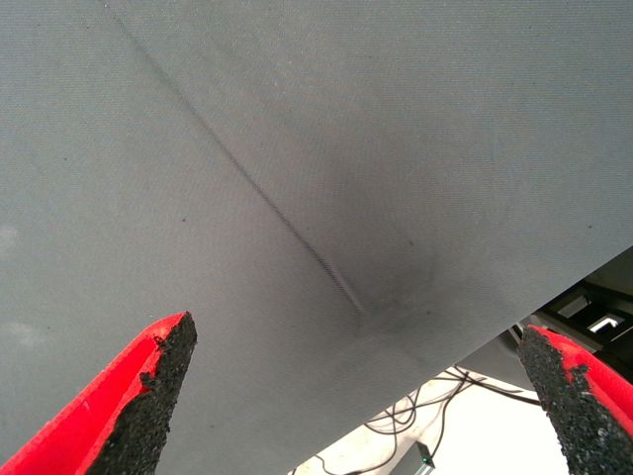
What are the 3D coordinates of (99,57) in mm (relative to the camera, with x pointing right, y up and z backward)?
(-107, 88, -182)

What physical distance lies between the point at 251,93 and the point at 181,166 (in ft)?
0.169

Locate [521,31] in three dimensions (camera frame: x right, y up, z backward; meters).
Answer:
(0.100, 0.106, -0.192)

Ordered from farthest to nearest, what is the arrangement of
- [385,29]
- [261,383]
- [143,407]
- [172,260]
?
[261,383] > [172,260] > [385,29] > [143,407]

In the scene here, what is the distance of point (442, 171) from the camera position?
20.6cm

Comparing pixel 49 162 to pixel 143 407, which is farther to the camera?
pixel 49 162

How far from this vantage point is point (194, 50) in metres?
0.184

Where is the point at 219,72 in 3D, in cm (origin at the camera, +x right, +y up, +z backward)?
(-5.1, 8.2, -18.7)

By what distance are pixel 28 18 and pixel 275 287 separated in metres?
0.174

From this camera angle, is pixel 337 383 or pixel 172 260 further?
pixel 337 383

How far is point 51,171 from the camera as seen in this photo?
0.194 meters

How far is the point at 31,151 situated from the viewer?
0.628ft

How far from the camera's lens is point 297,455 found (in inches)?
9.65

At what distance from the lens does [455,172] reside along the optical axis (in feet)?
0.677

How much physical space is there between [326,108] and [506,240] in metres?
0.124

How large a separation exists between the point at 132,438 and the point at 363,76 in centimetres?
18.0

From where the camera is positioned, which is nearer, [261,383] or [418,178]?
[418,178]

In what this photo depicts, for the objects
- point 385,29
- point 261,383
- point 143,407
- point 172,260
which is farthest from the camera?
point 261,383

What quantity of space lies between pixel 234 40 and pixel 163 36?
34 millimetres

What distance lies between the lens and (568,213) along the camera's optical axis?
0.703ft

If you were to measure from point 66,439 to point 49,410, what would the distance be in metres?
0.219

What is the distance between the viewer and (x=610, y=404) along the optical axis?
0.226 feet

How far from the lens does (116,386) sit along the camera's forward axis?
0.070 meters
